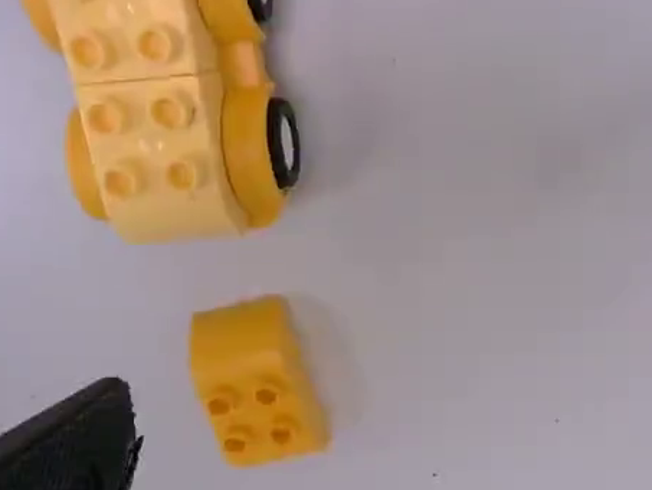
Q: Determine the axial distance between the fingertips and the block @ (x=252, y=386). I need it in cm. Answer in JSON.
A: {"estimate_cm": 6.7}
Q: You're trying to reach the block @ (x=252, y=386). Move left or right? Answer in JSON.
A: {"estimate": "left"}
